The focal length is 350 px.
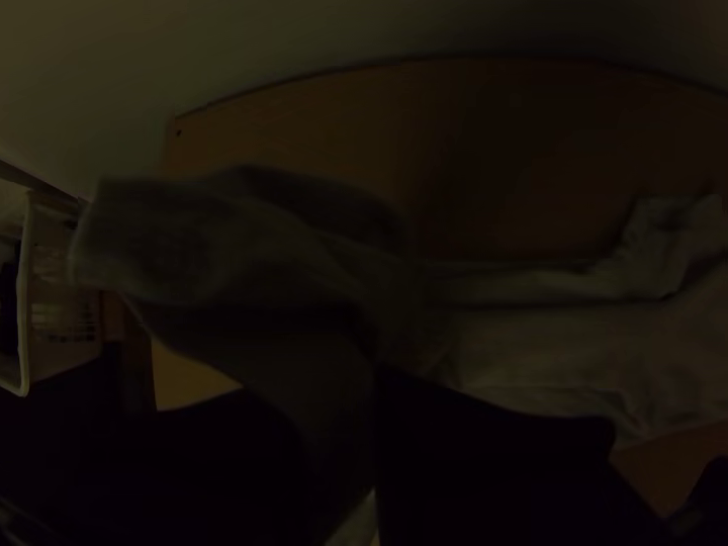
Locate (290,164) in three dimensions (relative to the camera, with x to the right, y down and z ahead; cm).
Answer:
(-6.7, -10.1, 30.7)

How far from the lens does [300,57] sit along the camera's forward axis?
0.305 meters

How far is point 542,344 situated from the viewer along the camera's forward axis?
0.704ft

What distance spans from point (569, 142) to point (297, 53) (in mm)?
274

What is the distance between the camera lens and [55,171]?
0.416 metres

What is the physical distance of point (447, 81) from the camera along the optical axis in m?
0.288

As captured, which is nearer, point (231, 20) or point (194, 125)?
point (231, 20)

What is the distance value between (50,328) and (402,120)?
0.747 meters

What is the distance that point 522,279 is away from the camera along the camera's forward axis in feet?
0.742

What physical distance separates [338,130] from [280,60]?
10.8 centimetres

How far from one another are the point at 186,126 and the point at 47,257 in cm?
49.1

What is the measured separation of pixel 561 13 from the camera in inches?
8.97

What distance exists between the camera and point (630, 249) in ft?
0.741

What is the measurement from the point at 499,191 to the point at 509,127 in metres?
0.064

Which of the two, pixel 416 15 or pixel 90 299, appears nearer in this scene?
pixel 416 15

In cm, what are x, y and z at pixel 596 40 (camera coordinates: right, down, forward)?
(25.5, -25.1, 25.0)

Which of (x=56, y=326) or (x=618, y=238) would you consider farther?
(x=56, y=326)

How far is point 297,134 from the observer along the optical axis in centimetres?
31.0

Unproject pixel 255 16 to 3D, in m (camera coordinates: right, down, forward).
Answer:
(-0.095, -0.234, 0.242)

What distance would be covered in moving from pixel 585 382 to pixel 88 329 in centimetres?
87.6

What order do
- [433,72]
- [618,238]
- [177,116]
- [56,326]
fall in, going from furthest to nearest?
[56,326]
[177,116]
[433,72]
[618,238]

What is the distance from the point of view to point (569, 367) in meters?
0.208

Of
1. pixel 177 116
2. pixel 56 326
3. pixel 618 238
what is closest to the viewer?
pixel 618 238
